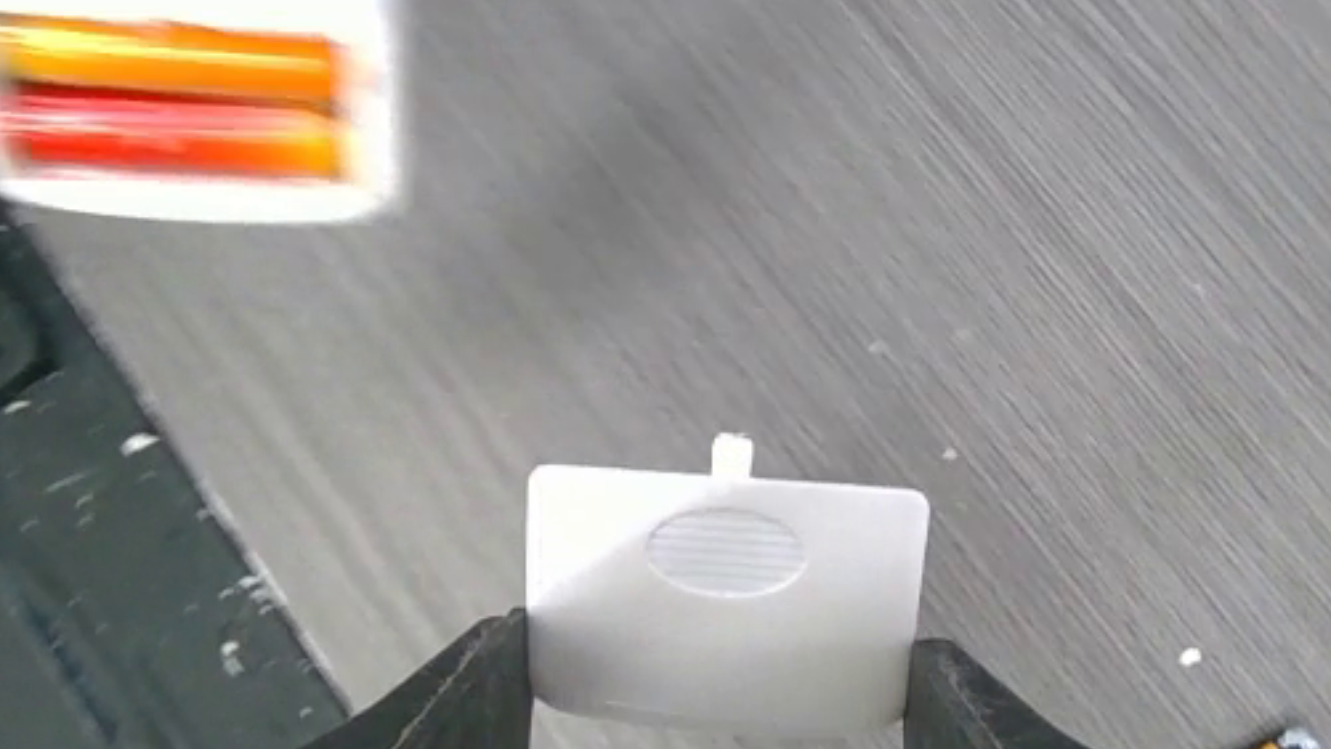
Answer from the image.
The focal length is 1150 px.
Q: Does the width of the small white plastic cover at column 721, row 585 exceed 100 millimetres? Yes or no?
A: No.
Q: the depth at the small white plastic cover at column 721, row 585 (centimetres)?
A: 14.5
